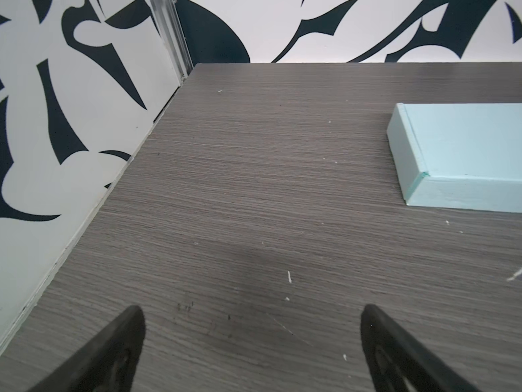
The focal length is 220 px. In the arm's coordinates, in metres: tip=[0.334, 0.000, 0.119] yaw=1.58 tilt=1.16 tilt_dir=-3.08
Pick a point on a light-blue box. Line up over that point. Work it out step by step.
Light-blue box: at (478, 156)
Spot straight below the gripper: (264, 353)
Error right in the picture ≈ 0.207 m
Error up in the picture ≈ 0.131 m
Picture right, in the arm's axes = (cos(yaw), sin(yaw)) = (cos(1.58), sin(1.58)) = (-0.009, 1.000)
Picture up, in the arm's axes = (-sin(yaw), cos(yaw)) = (-1.000, -0.009)
Move = error right × picture right + error up × picture up = 0.207 × (-0.009, 1.000) + 0.131 × (-1.000, -0.009) = (-0.133, 0.206) m
Goal = tip + move = (0.334, 0.000) + (-0.133, 0.206) = (0.201, 0.206) m
Length of the move = √((-0.133)² + 0.206²) = 0.245 m
Lined up to begin with (within 0.02 m)? 0.245 ≥ 0.02, so no
